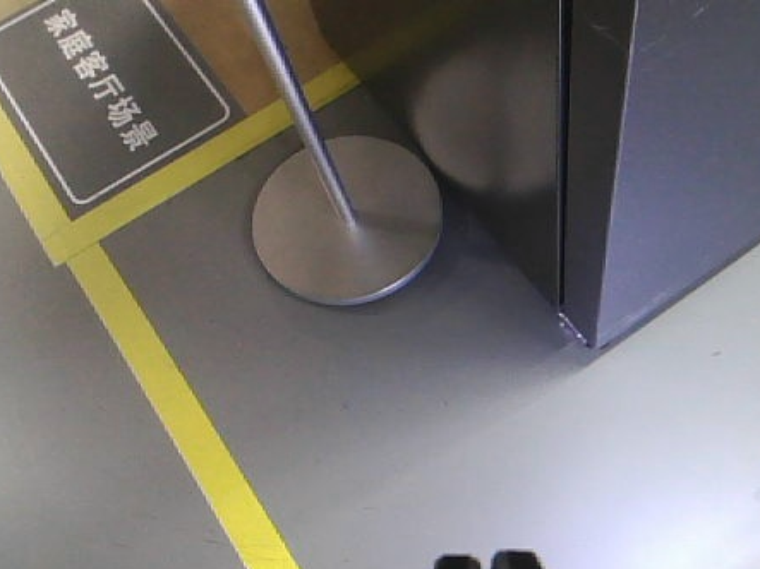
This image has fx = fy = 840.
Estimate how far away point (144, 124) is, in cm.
128.7
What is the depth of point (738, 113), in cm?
79.5
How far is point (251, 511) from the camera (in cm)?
107.5
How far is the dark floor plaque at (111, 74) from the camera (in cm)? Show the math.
Actual size ≈ 27.6 cm
Endpoints: (24, 130), (176, 33)
Apparent size = sqrt((176 - 24)^2 + (130 - 33)^2) = 180 px
Depth = focal length * actual size / apparent size = 840 * 27.6 / 180 = 128.8 cm
